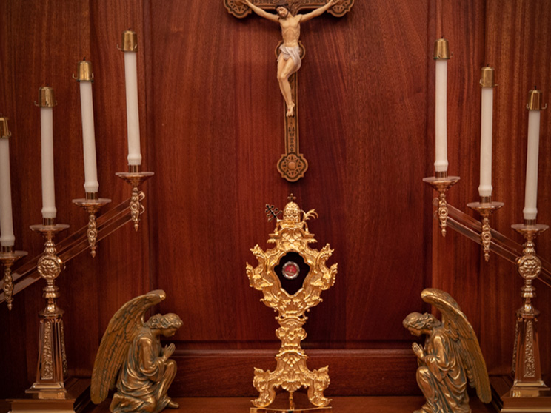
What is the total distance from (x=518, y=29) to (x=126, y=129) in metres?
0.97

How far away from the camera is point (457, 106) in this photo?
71.8 inches

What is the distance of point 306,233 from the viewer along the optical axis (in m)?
1.69

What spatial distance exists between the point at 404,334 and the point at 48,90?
3.34ft

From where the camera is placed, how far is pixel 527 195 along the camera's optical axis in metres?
1.65

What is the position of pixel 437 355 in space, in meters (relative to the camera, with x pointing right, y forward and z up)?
(0.36, 1.71, -0.34)

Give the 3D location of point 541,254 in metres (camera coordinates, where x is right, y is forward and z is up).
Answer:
(0.65, 1.85, -0.12)

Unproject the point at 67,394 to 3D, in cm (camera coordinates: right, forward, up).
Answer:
(-47, 173, -42)

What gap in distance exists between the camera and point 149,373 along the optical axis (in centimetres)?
174

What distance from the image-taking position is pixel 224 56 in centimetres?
185

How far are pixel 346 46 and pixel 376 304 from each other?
0.63m

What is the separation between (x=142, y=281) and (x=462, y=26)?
38.8 inches

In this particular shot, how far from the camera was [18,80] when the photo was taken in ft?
6.11

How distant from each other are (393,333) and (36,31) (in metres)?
1.14

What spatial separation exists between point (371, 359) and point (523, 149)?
627 mm

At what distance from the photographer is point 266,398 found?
5.72ft

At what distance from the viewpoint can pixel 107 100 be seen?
186cm

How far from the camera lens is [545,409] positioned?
166cm
